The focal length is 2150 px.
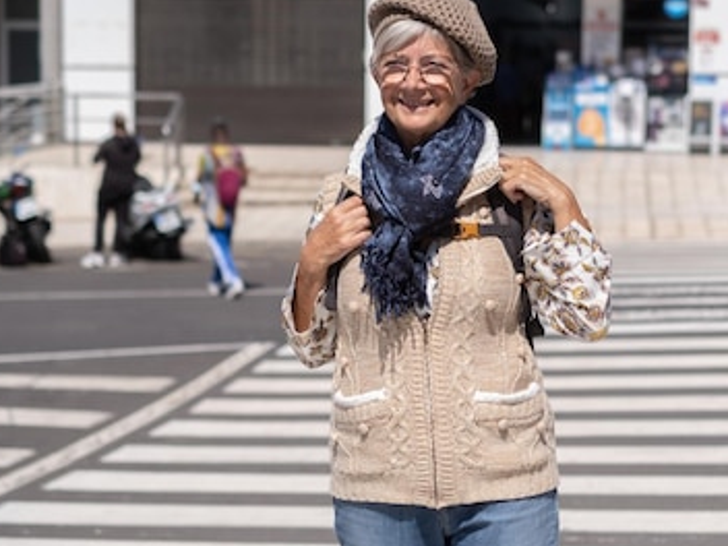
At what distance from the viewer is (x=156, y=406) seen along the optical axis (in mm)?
14542

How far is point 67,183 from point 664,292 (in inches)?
482

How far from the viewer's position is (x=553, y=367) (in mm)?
16088

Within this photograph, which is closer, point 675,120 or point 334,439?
point 334,439

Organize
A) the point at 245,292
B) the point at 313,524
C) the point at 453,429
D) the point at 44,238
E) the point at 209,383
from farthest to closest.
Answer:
the point at 44,238 > the point at 245,292 > the point at 209,383 > the point at 313,524 > the point at 453,429

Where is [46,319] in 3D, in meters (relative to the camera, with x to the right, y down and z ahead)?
(-2.85, 0.42, 19.32)

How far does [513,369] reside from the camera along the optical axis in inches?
191

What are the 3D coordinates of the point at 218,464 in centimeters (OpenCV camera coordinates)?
(-84, 111, 1242)

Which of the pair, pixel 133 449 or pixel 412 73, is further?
pixel 133 449

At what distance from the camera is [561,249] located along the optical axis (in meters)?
4.74

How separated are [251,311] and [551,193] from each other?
14.9 m

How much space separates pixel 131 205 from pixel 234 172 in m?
4.73

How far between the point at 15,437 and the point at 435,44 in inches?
359

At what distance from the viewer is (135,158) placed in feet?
80.7

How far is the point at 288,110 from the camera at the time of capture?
36900 millimetres

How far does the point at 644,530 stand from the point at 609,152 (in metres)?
25.6

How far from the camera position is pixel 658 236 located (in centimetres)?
2713

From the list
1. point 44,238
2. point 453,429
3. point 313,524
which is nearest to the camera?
point 453,429

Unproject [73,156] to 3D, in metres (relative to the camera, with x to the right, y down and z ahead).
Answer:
(-4.34, -1.75, 32.20)

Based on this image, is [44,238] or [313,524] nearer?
[313,524]

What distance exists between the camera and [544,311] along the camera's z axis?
4804mm

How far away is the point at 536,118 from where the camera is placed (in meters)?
36.3

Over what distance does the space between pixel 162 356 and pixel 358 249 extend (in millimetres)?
12094
